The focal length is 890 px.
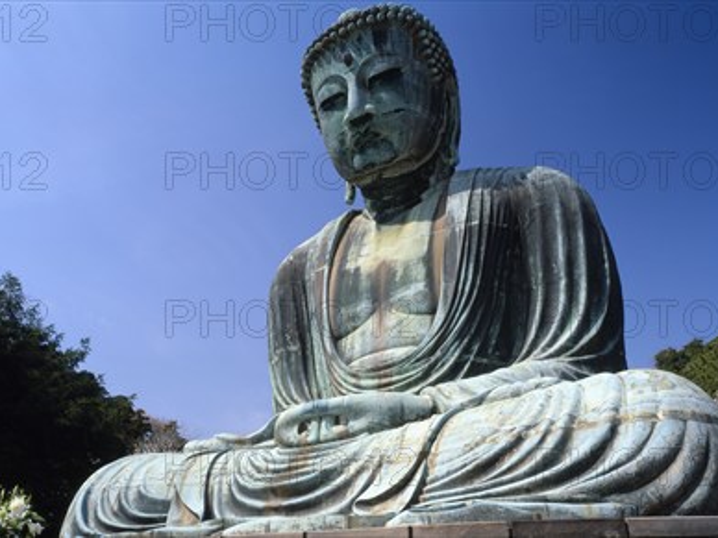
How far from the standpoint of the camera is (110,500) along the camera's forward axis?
5603mm

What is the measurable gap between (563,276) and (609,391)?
1.79 metres

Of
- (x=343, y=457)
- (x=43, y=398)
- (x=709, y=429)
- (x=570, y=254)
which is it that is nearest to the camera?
(x=709, y=429)

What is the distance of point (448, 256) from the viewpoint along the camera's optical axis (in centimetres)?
644

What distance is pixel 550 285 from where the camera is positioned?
621 centimetres

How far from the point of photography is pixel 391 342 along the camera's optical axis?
633 cm

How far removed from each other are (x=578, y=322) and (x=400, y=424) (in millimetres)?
1482

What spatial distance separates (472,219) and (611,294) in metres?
1.12

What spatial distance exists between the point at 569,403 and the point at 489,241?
2138 millimetres

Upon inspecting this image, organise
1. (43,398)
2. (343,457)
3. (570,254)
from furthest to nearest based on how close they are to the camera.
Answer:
1. (43,398)
2. (570,254)
3. (343,457)

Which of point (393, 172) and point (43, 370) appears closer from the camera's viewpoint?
point (393, 172)

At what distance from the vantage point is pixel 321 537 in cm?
405

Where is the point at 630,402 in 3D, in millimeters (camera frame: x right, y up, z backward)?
(1323, -650, -4375)

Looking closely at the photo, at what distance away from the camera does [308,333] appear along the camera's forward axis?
715 centimetres

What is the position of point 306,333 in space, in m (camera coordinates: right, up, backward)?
(-0.42, -0.52, -7.17)

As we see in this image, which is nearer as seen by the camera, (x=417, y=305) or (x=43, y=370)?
(x=417, y=305)

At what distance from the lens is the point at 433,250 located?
6.60 m

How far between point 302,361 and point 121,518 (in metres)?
2.05

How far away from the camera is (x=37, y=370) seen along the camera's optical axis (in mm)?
19789

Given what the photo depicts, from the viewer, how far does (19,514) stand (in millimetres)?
5136

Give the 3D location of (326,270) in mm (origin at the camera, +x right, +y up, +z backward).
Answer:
(-258, -14, -7106)

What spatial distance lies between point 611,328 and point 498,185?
1.42 meters

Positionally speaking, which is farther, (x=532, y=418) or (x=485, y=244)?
(x=485, y=244)
